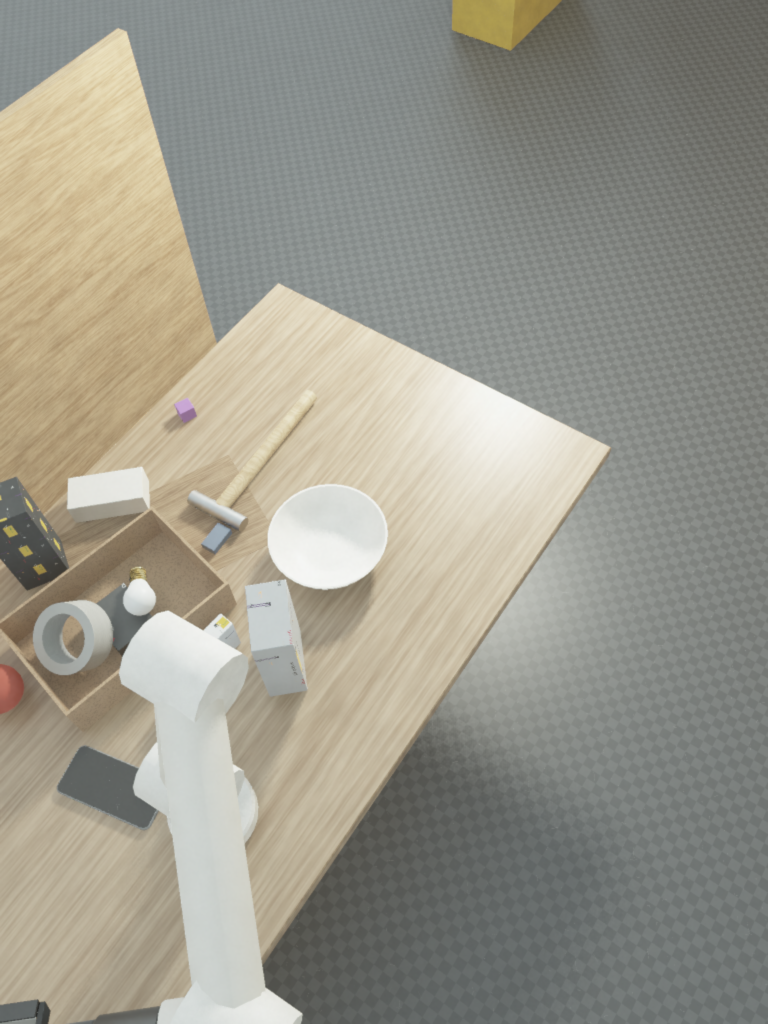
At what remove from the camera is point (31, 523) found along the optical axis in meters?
1.36

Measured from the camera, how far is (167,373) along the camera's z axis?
211.9 centimetres

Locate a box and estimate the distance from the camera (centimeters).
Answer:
(275, 638), 123.8 centimeters

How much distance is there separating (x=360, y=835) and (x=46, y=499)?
3.224ft

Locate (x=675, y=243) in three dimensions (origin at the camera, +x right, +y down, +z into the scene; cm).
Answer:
(88.0, -81.1, 273.2)

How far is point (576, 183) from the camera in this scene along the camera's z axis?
289.1 cm

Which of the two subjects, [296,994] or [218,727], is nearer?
[218,727]

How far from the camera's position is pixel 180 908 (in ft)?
4.03

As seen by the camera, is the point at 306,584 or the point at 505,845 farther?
the point at 505,845

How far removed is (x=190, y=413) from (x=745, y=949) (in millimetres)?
1460

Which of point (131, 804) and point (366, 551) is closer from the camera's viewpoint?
point (131, 804)

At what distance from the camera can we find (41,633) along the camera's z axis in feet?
4.51

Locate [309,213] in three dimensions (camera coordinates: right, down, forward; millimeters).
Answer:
(-236, -946, 2868)

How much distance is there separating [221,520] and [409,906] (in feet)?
2.87

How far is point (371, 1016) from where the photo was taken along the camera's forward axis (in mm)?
1697

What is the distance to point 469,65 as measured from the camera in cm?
324.4

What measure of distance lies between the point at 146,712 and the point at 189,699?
47.8cm

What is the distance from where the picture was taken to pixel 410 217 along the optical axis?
9.316ft
